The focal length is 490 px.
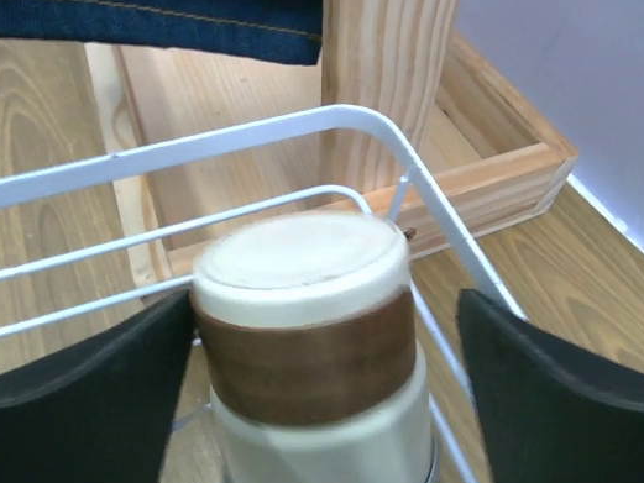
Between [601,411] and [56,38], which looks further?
[56,38]

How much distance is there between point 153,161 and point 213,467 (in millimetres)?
133

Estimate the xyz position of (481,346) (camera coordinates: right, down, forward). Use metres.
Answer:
(0.041, 0.027, 0.124)

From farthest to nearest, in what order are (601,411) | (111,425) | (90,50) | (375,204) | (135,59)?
(135,59) → (90,50) → (375,204) → (111,425) → (601,411)

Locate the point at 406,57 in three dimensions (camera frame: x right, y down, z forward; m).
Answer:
(0.031, -0.069, 0.179)

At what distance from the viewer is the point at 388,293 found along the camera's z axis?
0.357ft

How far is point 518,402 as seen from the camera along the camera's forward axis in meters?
0.098

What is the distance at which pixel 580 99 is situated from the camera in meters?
0.303

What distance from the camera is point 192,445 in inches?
8.50

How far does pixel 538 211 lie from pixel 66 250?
277 millimetres

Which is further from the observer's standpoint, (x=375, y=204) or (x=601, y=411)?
(x=375, y=204)

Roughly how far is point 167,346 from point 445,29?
14.4 centimetres

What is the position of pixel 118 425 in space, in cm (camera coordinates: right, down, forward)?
(-4.2, 3.8, 10.1)

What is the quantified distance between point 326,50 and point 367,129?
3.2cm

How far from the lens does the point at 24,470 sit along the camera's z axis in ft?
0.239

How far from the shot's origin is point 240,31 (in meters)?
0.187

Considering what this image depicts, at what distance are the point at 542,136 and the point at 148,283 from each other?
0.218 meters

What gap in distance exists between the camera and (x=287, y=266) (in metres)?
0.113

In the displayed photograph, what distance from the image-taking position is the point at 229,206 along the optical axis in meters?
0.291

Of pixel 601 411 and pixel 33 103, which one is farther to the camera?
pixel 33 103

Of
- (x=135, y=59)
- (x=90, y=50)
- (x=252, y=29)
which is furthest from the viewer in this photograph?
(x=135, y=59)

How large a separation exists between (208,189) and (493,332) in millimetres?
222

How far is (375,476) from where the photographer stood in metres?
0.117
